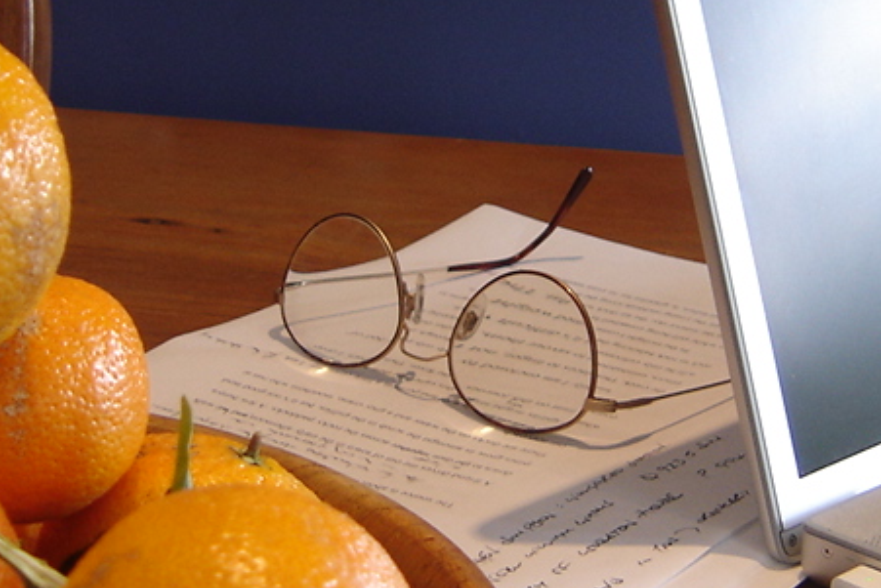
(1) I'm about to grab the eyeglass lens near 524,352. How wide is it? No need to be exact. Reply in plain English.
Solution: Approximately 5cm.
